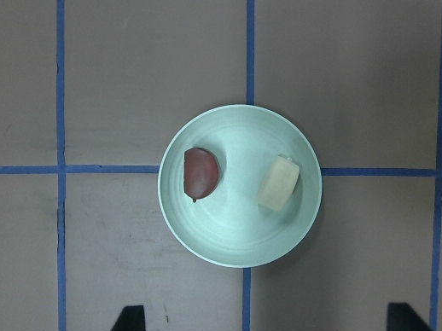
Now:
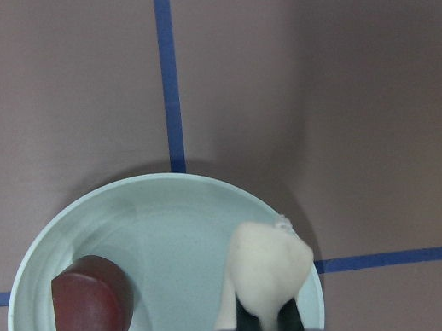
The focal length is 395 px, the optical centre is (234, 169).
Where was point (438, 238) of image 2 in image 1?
[393, 162]
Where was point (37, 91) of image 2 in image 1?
[184, 62]
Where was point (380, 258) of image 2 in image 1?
[358, 170]
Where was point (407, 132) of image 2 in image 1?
[377, 99]
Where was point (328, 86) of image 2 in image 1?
[334, 71]
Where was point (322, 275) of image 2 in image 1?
[323, 175]
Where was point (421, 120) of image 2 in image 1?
[385, 93]
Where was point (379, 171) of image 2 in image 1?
[360, 120]
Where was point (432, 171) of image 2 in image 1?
[391, 122]
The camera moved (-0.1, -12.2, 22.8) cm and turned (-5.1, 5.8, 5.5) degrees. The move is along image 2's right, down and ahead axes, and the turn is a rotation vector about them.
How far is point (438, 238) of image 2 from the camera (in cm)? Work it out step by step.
Same point in image 1: (393, 162)
Lens distortion: small
Corrected for the turn = (393, 162) rotated by (5.1, -5.8, -5.5) degrees = (346, 115)
Parallax in y = 115 - 238 = -123 px
Pixels from centre = 115 - 169 = -54 px
Depth = (focal length × move down - pixels from centre × move ahead) / parallax = (395 × (-12.2) - (-54) × 22.8) / (-123) = (-4819 - (-1231.2)) / (-123) = -3587.8 / (-123) = 29.2 cm
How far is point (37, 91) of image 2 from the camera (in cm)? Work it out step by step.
Same point in image 1: (184, 62)
Lens distortion: small
Corrected for the turn = (184, 62) rotated by (5.1, -5.8, -5.5) degrees = (128, 28)
Parallax in x = 128 - 37 = 91 px
Pixels from centre = 128 - 234 = -106 px
Depth = (focal length × move right - pixels from centre × move ahead) / parallax = (395 × (-0.1) - (-106) × 22.8) / 91 = (-39.5 - (-2416.8)) / 91 = 2377.3 / 91 = 26.1 cm
